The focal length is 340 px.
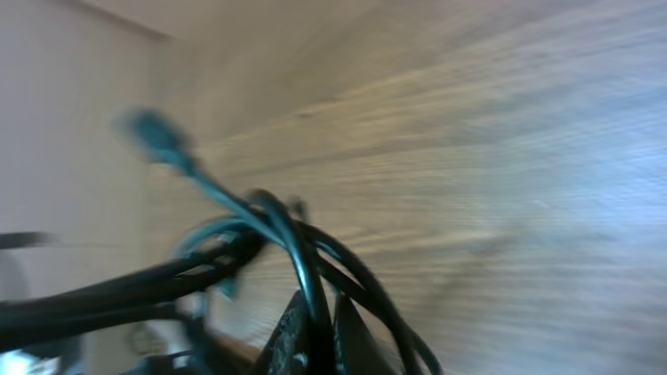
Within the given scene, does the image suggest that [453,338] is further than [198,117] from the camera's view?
No

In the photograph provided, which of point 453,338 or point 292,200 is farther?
point 292,200

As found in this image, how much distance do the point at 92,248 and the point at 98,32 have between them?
56.7 cm

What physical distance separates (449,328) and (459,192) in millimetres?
118

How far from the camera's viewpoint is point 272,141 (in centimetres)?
52.1

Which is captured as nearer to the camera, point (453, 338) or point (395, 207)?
point (453, 338)

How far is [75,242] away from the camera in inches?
33.32

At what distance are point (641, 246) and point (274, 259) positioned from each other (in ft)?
1.303

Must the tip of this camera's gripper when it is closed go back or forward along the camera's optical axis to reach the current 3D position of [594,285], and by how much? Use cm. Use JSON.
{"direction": "forward", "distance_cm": 12.7}

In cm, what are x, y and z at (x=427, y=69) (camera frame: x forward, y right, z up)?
(33.2, 9.6, 11.5)

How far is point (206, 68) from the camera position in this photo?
2.440ft

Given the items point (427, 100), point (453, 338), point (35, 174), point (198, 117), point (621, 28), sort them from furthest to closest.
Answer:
point (35, 174) > point (198, 117) > point (427, 100) > point (453, 338) > point (621, 28)

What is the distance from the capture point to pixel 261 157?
1.777 ft

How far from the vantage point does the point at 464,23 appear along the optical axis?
308mm

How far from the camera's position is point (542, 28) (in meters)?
0.260

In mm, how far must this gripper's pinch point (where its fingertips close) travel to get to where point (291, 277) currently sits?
376

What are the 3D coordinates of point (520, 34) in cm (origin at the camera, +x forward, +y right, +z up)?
(27.2, 15.4, 12.2)

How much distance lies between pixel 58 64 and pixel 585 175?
1083 mm

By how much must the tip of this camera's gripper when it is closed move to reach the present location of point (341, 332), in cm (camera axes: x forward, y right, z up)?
(-2.4, 0.2, 0.4)

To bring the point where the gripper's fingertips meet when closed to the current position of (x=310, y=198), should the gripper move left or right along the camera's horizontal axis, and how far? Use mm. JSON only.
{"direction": "left", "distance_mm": 27}

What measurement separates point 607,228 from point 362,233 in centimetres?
21.3

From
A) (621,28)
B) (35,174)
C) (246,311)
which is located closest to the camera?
(621,28)

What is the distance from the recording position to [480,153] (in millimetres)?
286

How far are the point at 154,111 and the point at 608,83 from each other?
1.032 meters

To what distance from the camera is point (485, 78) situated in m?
0.289

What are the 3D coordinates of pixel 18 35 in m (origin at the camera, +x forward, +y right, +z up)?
(0.786, -0.729, 0.350)

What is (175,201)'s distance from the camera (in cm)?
80.2
